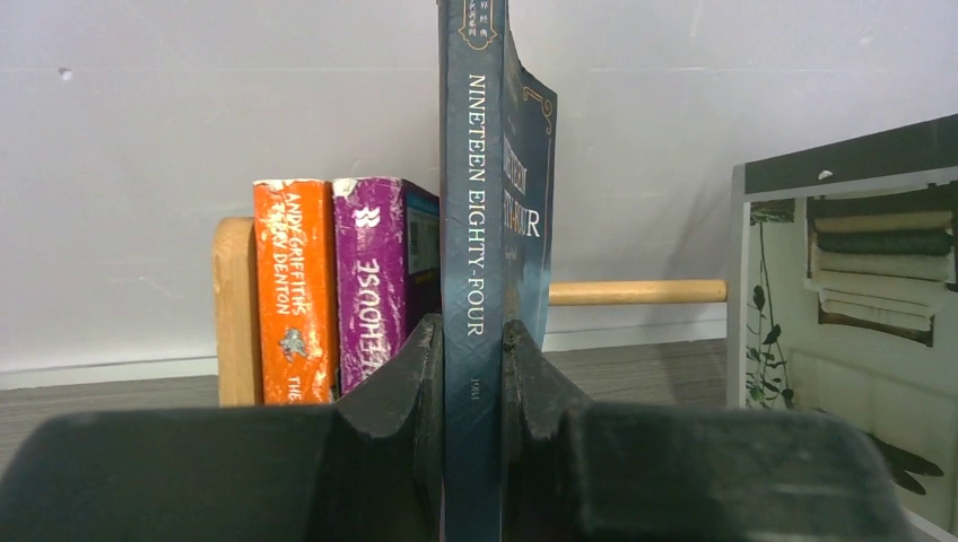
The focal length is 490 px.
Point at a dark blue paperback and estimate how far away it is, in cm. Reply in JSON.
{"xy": [497, 127], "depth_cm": 11.9}
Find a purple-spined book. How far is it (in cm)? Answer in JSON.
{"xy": [388, 211], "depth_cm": 15.7}
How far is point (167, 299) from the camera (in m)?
0.353
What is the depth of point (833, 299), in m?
0.233
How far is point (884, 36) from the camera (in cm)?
27.3
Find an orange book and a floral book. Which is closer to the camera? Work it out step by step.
Orange book: pixel (290, 202), depth ≈ 15.4 cm
Floral book: pixel (843, 285), depth ≈ 22.7 cm
Depths: 15.4 < 22.7
Answer: orange book
